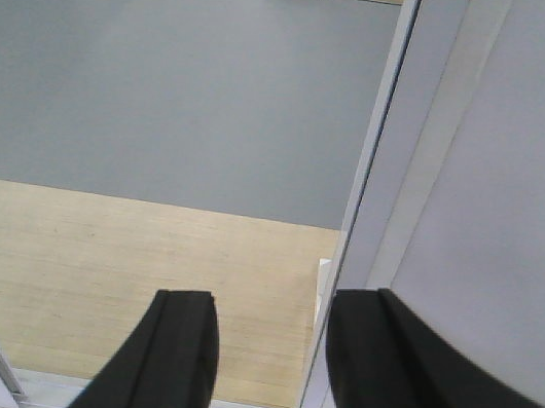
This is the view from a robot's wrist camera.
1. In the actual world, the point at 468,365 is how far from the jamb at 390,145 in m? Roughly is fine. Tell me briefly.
About 0.4 m, straight-line.
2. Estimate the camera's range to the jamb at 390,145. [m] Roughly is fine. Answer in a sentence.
The camera is 0.4 m from the jamb at 390,145.
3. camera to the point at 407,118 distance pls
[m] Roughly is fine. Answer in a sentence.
I'd estimate 0.4 m.
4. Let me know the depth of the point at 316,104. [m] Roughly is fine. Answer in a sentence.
I'd say 1.9 m.
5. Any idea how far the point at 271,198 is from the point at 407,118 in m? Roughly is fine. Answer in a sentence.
I'd say 1.1 m.
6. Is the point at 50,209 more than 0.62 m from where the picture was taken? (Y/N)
Y
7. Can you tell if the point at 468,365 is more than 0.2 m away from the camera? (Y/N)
N
